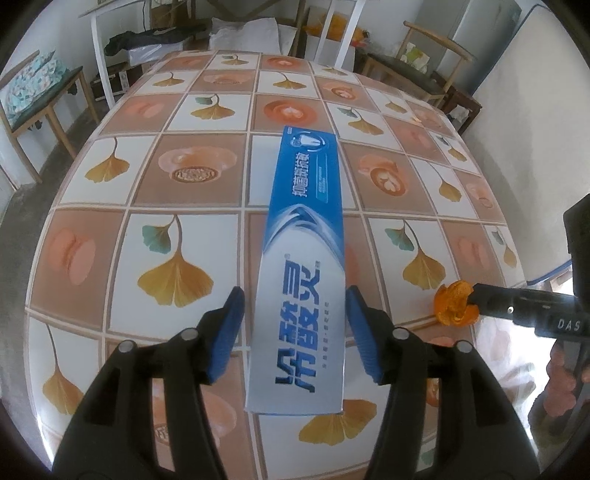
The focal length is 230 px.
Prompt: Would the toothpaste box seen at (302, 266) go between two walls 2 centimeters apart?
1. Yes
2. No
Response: 2

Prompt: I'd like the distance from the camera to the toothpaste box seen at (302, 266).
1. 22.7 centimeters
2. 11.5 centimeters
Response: 2

